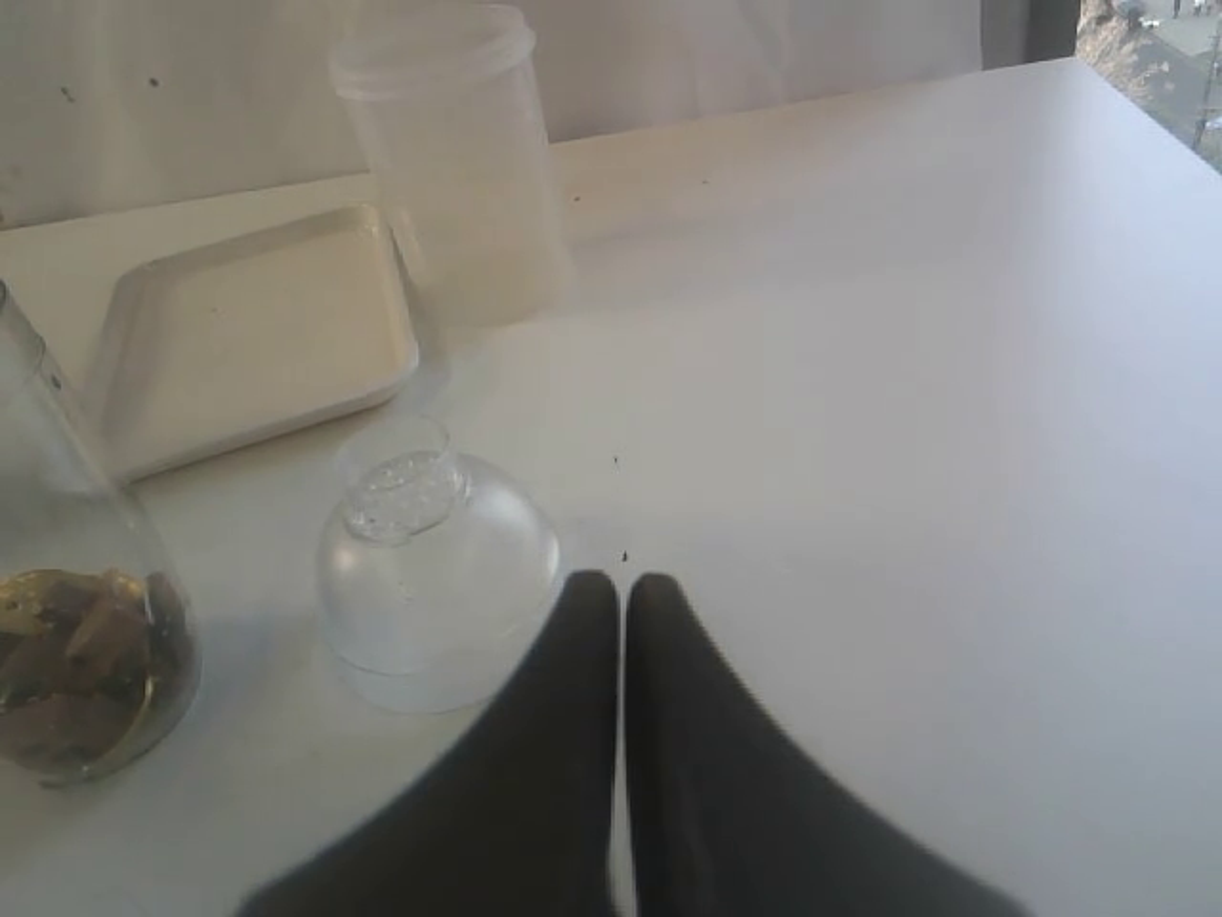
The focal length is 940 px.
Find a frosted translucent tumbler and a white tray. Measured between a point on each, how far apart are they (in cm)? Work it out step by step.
Frosted translucent tumbler: at (434, 85), depth ≈ 43.1 cm
White tray: at (270, 333), depth ≈ 54.5 cm
Offset across the image ≈ 15.5 cm
Depth offset = 54.5 - 43.1 = 11.4 cm
Total distance = √(offset across the image² + depth offset²) = √(15.5² + 11.4²) = 19.2 cm
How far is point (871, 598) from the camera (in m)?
0.325
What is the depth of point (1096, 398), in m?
0.387
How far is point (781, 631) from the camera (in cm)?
32.0
